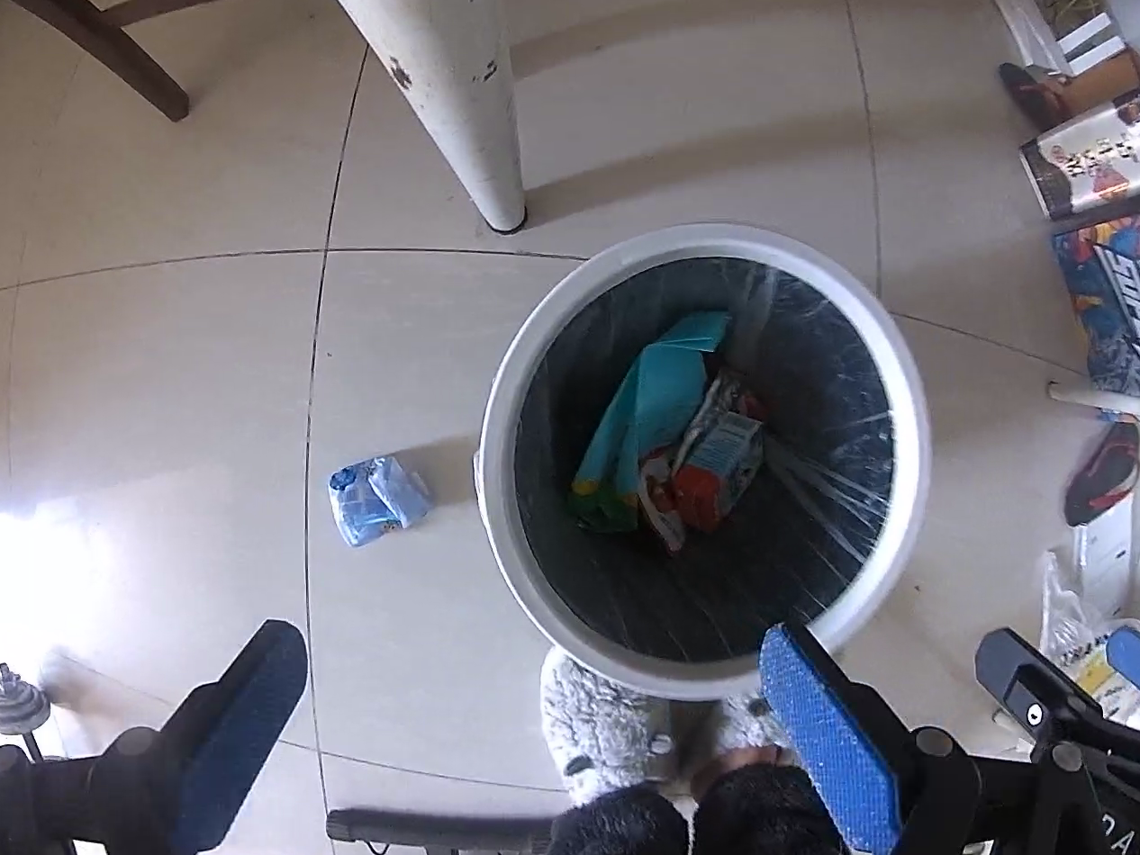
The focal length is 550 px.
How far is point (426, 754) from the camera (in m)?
0.57
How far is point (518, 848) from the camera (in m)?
0.55
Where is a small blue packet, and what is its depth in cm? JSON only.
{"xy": [378, 499], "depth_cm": 51.5}
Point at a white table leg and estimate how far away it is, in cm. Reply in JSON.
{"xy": [437, 24], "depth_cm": 16.1}
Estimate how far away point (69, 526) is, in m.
0.58
